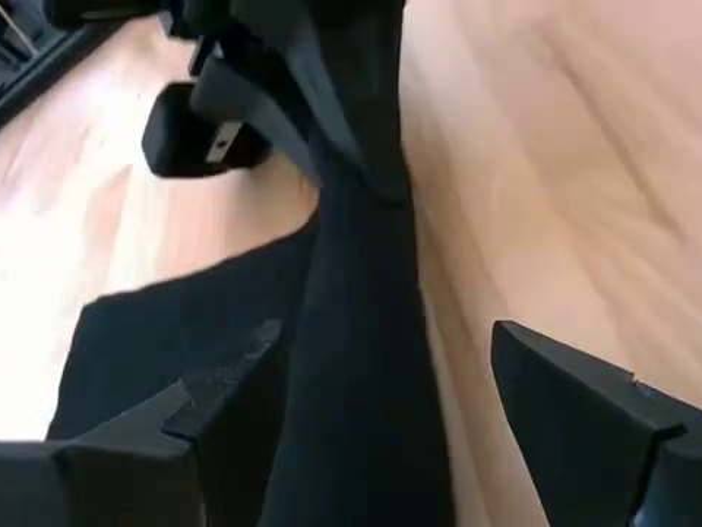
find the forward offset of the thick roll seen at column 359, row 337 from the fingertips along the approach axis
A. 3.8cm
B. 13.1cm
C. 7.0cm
A
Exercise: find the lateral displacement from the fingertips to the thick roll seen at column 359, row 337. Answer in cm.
left: 0.7cm
